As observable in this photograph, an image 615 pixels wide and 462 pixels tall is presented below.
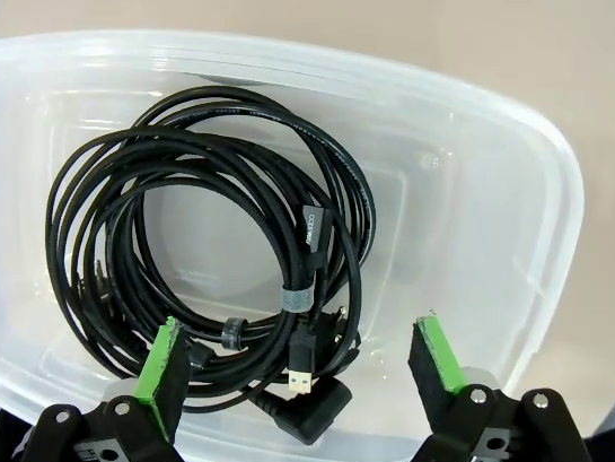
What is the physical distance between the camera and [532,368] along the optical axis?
10.99 inches

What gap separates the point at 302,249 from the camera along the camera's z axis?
199mm

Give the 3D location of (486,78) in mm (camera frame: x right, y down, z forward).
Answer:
(107, -90, 215)

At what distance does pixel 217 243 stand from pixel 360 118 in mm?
118

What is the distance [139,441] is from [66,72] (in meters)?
0.241

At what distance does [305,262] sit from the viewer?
19.9 centimetres

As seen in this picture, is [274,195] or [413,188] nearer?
[274,195]

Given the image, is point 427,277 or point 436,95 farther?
point 427,277

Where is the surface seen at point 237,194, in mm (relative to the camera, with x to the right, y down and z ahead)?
(-34, -18, 198)

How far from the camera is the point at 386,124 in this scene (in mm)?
224

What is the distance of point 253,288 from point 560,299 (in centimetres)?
22.1

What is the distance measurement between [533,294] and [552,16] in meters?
0.178

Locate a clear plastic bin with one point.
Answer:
[482, 172]

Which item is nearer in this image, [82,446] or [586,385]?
[82,446]

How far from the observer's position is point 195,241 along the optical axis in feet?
0.845

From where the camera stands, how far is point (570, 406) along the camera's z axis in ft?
0.953

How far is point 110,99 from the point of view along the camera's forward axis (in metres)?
0.231

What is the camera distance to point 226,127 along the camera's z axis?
22.9 cm
